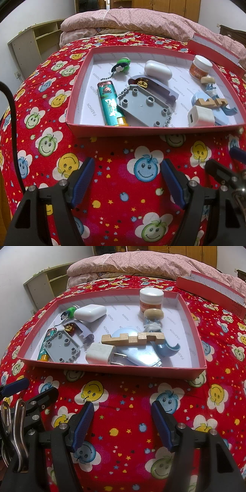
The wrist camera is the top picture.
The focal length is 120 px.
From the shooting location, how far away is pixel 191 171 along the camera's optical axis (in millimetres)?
109

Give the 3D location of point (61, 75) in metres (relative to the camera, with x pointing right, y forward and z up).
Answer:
(-0.122, 0.194, 0.096)

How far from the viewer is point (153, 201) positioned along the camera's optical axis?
0.313 feet

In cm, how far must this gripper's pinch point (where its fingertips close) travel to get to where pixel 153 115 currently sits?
6.1

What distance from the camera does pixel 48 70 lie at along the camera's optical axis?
216 millimetres

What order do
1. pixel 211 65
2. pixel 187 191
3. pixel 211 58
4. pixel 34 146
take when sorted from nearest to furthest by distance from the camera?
1. pixel 187 191
2. pixel 34 146
3. pixel 211 65
4. pixel 211 58

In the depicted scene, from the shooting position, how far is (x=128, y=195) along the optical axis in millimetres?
100

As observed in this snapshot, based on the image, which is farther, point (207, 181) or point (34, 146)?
point (34, 146)

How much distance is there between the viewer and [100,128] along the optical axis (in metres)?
0.104

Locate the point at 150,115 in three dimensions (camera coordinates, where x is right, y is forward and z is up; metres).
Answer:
(0.033, 0.137, 0.009)

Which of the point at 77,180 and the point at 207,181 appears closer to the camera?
the point at 77,180

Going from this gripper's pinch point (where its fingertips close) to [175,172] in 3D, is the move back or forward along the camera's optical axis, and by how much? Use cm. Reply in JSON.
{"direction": "back", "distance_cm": 4.4}

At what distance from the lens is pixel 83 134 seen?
12.3cm

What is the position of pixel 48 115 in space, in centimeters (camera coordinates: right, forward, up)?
(-11.0, 14.8, 1.2)

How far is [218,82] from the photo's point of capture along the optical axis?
0.622 feet

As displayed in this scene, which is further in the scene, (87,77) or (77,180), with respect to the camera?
(87,77)

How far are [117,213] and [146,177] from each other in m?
0.050

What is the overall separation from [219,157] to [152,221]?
0.402 ft

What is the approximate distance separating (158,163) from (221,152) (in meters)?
0.104

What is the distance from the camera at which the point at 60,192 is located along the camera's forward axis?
6.1 centimetres

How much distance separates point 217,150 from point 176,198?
0.112m

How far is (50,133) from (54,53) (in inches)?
16.31

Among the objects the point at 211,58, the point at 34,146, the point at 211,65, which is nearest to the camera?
the point at 34,146

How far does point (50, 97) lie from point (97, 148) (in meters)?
0.126

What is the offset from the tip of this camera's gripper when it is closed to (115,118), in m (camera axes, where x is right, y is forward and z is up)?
(-0.013, 0.001, 0.048)

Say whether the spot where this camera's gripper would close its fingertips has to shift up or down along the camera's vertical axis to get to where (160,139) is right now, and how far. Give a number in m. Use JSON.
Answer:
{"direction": "up", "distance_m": 0.022}

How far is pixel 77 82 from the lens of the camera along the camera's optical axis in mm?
137
